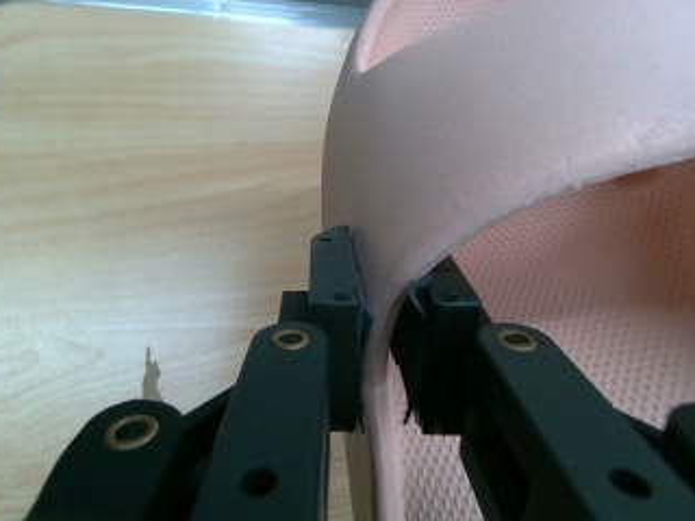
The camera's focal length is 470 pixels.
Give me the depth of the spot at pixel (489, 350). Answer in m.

0.071

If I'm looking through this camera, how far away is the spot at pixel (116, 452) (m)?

0.053

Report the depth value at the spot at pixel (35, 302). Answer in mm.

202

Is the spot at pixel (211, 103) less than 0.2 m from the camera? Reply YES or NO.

NO.

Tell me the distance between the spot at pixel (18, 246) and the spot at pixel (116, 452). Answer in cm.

19.9

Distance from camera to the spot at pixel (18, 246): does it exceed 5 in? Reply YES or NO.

YES.

